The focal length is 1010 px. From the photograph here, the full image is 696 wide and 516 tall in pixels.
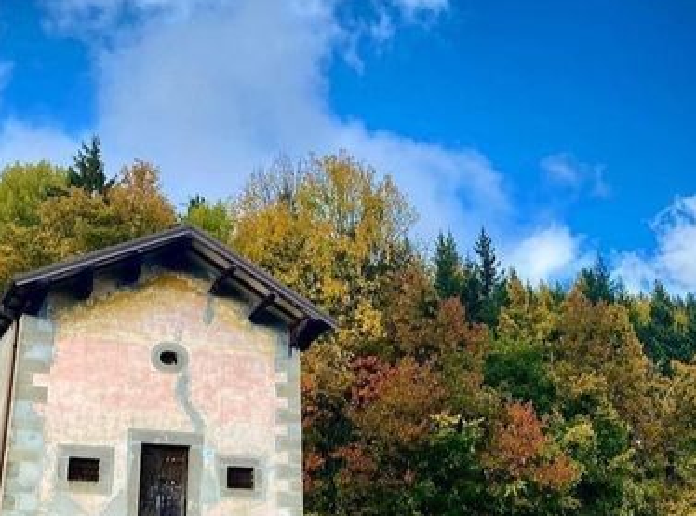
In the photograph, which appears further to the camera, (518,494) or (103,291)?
(518,494)

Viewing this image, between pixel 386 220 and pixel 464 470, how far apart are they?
41.8 ft

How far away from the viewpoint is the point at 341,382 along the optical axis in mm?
37593

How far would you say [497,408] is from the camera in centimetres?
3766

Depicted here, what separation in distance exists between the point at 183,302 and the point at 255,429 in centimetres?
361

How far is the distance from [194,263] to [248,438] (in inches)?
180

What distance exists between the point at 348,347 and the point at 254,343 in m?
14.2

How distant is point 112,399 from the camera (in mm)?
24396

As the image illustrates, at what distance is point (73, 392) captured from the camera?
24.1 metres

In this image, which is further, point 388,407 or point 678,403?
point 678,403

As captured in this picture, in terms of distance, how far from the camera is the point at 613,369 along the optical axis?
44.8m

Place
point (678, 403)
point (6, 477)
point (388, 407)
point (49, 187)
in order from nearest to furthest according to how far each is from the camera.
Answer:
1. point (6, 477)
2. point (388, 407)
3. point (678, 403)
4. point (49, 187)

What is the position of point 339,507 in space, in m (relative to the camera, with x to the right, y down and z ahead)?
(-0.25, 8.96, 37.03)

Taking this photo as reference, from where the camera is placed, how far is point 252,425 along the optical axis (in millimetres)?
25472

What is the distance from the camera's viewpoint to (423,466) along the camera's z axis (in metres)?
36.7

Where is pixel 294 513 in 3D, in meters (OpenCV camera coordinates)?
(-1.23, 6.14, 24.97)

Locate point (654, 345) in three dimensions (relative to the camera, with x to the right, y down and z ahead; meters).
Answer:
(21.91, 6.33, 70.83)

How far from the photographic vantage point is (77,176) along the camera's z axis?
53.8 metres

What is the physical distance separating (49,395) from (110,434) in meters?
1.61

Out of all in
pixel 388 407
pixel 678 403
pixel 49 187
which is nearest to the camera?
pixel 388 407

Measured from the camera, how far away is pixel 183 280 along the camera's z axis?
2607cm

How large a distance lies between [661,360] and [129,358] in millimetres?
47875
